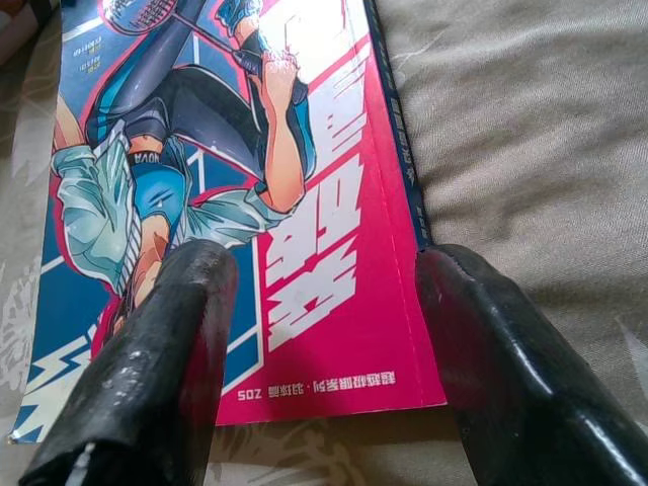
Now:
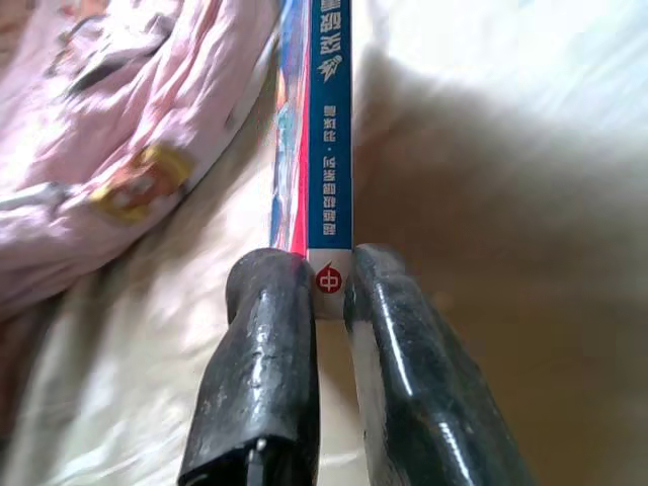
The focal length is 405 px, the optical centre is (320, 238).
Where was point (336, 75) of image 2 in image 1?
moved
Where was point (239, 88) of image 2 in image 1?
out of view
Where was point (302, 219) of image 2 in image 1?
moved
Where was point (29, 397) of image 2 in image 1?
out of view
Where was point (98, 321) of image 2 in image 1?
out of view
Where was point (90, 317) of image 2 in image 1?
out of view
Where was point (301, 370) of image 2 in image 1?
on the gripper
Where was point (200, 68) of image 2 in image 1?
out of view
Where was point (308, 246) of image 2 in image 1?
moved
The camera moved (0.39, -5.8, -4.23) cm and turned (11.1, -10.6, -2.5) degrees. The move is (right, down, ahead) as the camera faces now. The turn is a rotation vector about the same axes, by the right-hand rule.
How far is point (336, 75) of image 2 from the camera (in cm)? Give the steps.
Match in image 1: it moved, so can't triangulate
Depth by eye ≈ 9.7 cm
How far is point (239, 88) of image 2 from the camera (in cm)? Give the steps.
Match in image 1: out of view, so can't triangulate
Depth by eye ≈ 30.5 cm
